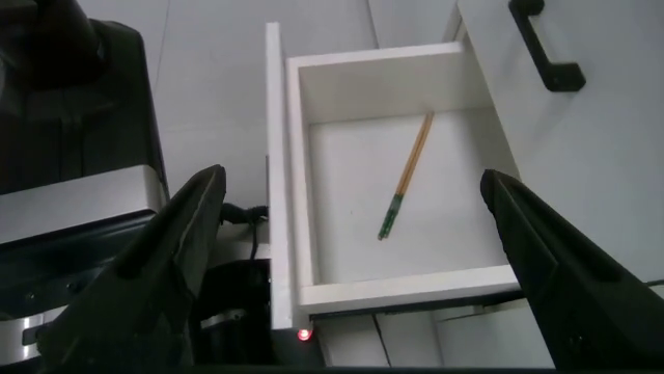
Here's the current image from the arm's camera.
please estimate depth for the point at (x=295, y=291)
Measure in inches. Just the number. 12.8
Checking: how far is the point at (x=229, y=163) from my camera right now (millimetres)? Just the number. 984
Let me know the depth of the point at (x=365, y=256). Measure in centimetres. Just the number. 48.2
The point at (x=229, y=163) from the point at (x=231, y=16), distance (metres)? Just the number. 0.600
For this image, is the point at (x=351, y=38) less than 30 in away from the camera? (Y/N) N
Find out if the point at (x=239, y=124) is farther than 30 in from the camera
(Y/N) Y
